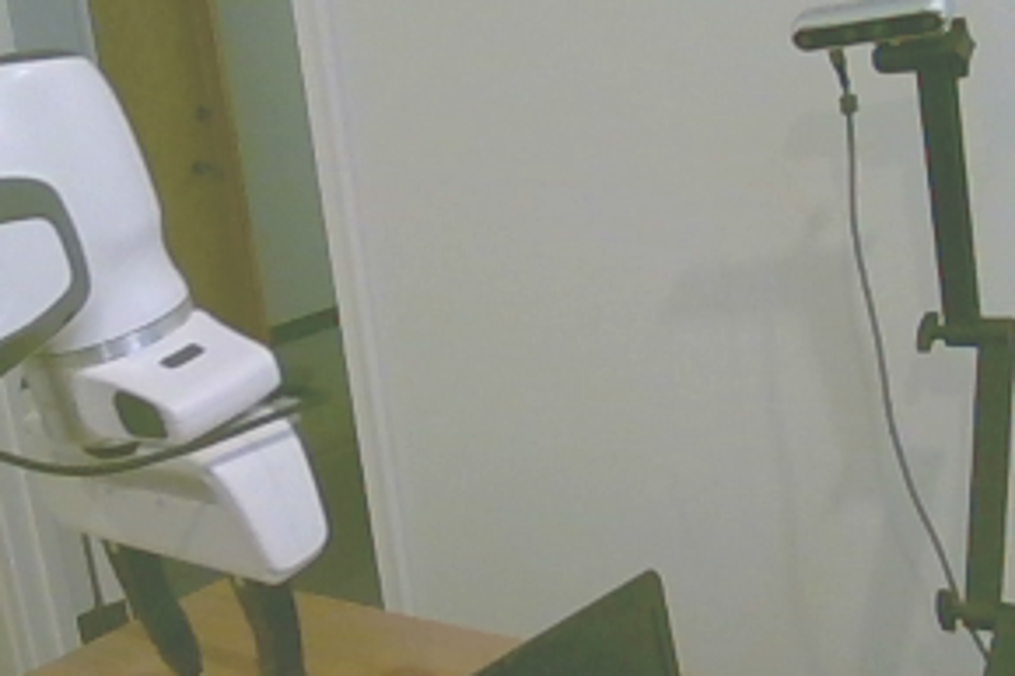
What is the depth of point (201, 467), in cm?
64.6
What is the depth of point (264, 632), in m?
0.686
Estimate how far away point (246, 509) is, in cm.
62.3
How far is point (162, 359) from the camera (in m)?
0.635
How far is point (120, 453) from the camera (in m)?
0.664
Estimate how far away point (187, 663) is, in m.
0.771
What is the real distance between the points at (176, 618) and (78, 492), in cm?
9.0
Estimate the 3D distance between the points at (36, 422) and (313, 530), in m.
0.184
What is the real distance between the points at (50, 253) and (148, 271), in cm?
6.6
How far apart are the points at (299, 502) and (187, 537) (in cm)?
7.6
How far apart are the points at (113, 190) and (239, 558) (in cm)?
18.0
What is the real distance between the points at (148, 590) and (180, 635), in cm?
3.6
